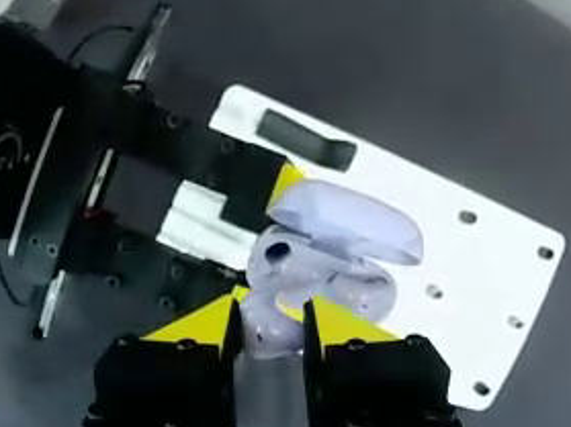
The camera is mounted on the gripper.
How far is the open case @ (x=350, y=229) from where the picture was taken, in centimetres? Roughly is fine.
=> Roughly 12 centimetres
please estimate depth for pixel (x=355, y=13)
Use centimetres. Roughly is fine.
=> Roughly 30 centimetres
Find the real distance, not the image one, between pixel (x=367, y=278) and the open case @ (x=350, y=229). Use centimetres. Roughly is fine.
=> Roughly 2 centimetres
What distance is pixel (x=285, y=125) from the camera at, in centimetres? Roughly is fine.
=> Roughly 27 centimetres
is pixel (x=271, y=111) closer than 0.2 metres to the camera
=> No
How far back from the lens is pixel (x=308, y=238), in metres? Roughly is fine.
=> Roughly 0.13 metres
